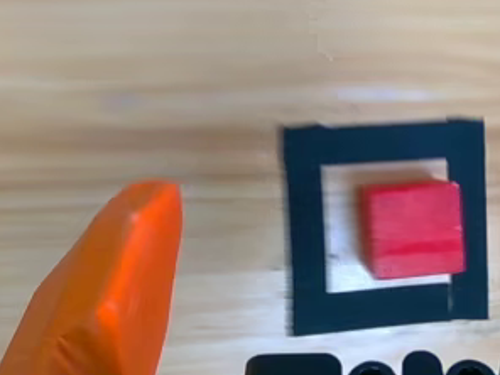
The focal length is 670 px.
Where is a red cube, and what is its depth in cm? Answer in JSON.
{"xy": [411, 220], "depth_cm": 29.3}
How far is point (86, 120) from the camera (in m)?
0.312
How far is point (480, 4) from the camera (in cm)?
33.1
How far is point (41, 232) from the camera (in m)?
0.312
